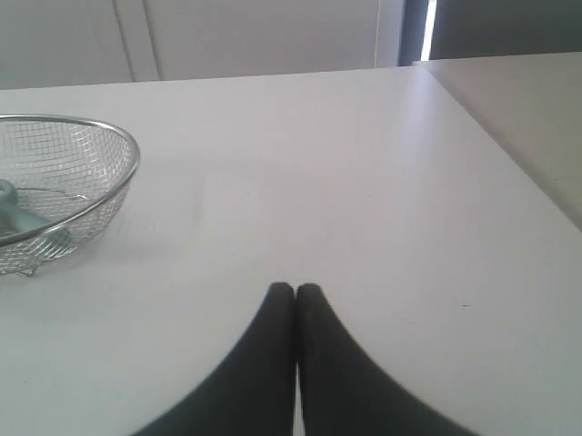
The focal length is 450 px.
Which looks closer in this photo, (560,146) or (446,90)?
(560,146)

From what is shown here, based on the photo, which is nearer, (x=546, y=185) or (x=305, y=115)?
(x=546, y=185)

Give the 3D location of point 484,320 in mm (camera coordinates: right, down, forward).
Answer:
(131, 81, 304)

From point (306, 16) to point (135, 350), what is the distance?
0.975 metres

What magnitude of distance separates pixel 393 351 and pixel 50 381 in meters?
0.209

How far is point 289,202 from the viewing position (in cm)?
42.1

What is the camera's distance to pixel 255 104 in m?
0.617

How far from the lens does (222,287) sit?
33.4 cm

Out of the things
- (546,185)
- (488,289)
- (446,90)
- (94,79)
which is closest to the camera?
(488,289)

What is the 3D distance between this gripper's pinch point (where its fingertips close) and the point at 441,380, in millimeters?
186

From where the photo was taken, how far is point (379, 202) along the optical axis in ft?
1.372

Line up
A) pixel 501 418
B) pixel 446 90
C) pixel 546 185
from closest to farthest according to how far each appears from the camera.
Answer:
pixel 501 418
pixel 546 185
pixel 446 90

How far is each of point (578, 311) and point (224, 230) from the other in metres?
0.271

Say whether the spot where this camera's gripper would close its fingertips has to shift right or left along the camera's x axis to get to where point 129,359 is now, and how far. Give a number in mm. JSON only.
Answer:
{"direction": "left", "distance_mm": 102}

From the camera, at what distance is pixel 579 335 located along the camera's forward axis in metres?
0.292

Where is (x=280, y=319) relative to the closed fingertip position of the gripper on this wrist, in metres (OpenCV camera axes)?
(-0.004, -0.008, -0.024)

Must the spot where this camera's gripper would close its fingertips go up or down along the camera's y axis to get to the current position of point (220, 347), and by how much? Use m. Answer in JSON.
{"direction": "down", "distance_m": 0.061}

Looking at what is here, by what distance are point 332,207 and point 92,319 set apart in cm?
21.6

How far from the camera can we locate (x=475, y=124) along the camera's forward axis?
0.551m

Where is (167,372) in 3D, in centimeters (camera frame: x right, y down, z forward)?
(-7.4, 10.5, 27.5)

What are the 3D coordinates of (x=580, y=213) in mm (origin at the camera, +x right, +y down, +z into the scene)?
(263, 13, 410)

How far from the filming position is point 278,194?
431mm

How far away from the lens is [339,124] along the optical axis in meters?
0.556

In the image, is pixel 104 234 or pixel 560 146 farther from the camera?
pixel 560 146

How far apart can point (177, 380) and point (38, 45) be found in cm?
106.6

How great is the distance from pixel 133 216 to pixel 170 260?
7.5 centimetres

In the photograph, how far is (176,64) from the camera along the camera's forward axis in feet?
3.694
